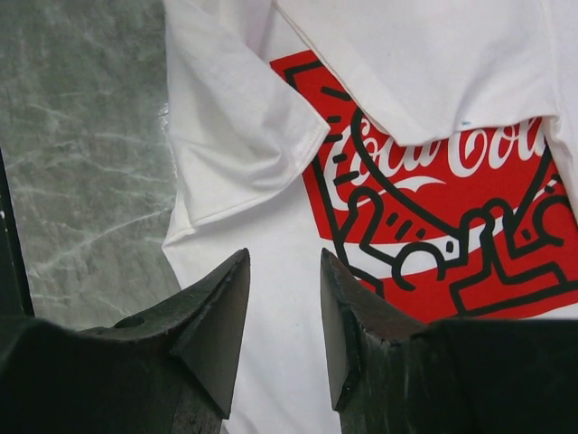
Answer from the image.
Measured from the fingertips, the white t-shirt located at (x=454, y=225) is 18.9 centimeters away.
